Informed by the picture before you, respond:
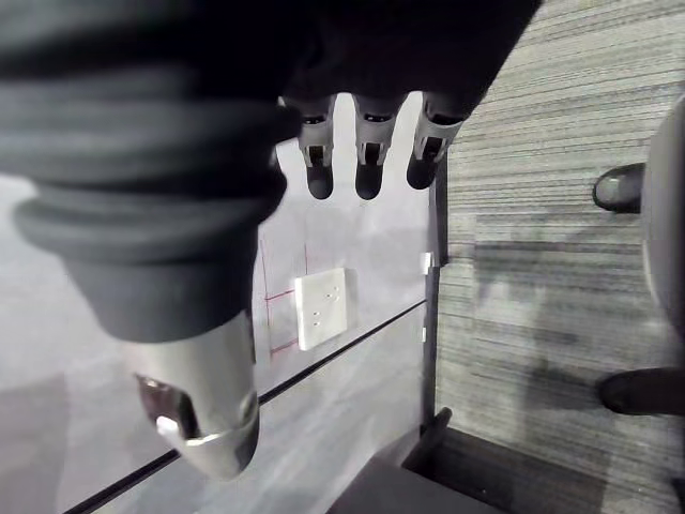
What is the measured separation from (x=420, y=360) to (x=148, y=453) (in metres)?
0.515

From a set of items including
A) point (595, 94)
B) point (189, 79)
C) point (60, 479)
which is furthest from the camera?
point (595, 94)

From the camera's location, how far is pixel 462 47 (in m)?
0.062

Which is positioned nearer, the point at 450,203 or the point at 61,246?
the point at 61,246

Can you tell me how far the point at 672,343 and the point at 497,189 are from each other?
343mm

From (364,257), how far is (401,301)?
14.8cm

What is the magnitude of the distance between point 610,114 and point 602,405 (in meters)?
0.456

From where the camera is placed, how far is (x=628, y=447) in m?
0.504

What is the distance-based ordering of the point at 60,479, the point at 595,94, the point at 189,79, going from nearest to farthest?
1. the point at 189,79
2. the point at 60,479
3. the point at 595,94

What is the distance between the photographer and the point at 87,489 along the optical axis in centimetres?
18.9

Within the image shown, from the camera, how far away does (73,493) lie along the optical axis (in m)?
0.183

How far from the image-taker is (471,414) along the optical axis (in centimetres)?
65.4

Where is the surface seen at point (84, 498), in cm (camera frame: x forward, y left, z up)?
(18.8, 15.0, -13.8)

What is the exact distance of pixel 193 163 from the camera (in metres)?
0.041

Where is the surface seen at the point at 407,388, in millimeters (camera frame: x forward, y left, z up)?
(596, -137, -222)

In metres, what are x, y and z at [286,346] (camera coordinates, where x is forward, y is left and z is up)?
(0.322, 0.048, -0.078)

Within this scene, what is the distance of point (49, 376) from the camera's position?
0.170 metres

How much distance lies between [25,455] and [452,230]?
0.628m

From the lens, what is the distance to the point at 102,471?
0.195 m

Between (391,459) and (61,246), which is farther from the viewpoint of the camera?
(391,459)

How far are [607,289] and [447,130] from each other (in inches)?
21.24

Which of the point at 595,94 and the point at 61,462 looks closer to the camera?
the point at 61,462

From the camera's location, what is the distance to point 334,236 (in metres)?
0.369
